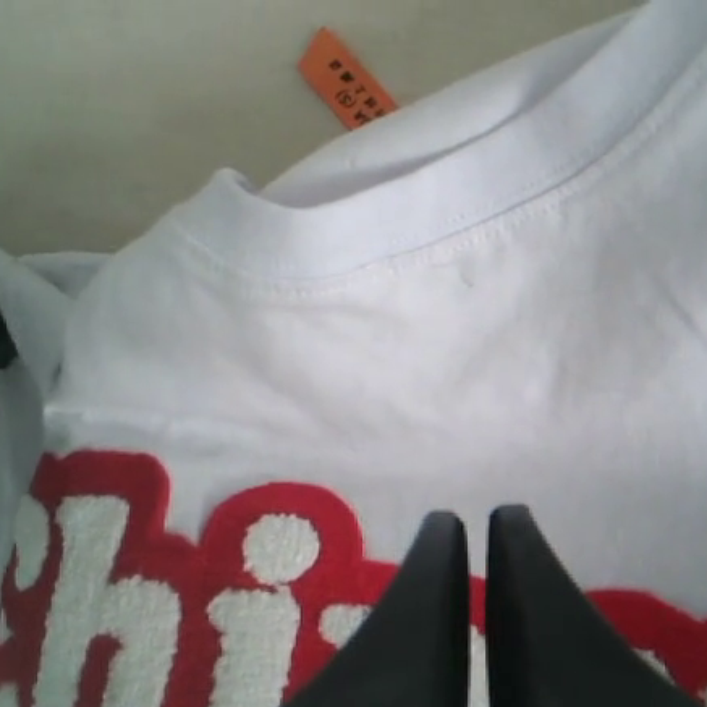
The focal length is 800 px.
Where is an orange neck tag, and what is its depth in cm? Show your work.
Position in the image: (343, 75)
Opposite edges: (322, 99), (361, 65)
Size in pixels = √((361 − 322)² + (99 − 65)²) = 52 px
Real size ≈ 1.4 cm
Distance from the camera = focal length × real size ÷ size in pixels = 800 × 1.4 ÷ 52 = 21.5 cm
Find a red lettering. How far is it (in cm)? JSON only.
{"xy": [148, 646], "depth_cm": 18.0}
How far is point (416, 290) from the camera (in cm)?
17.2
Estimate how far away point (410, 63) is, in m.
0.21
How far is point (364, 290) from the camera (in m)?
0.17
